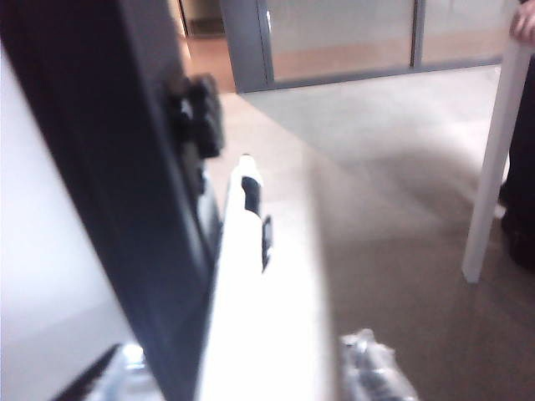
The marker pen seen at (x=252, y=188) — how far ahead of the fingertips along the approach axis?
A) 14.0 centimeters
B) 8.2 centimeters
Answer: B
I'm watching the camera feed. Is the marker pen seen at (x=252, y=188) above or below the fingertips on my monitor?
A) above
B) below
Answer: A
